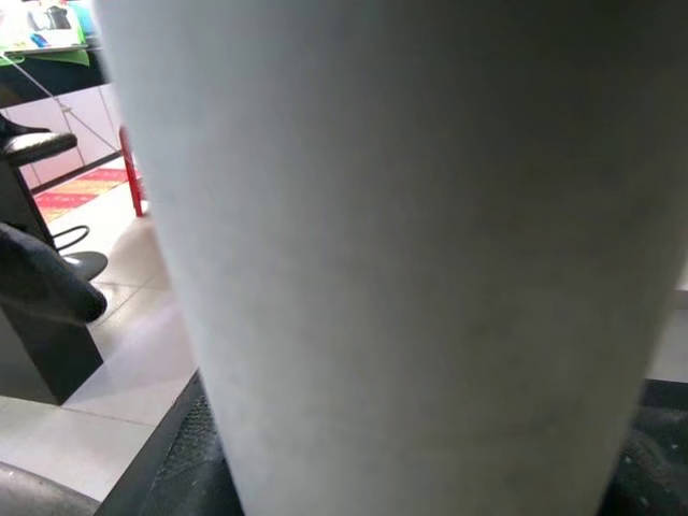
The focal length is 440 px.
Check whether the distance from the camera to point (525,134) exceeds 7.3 cm. True or false?
=> false
If I'm looking through this camera, how far away is point (619,315)? I need it in centimetres. No need to be exact. Digits only.
=> 5
Give the depth of point (68,404) relative to the camera. I need it in centimetres. No need to be exact. Digits only.
=> 102
is point (5,289) nearer to camera compared to point (538,131)
True or false?
=> false
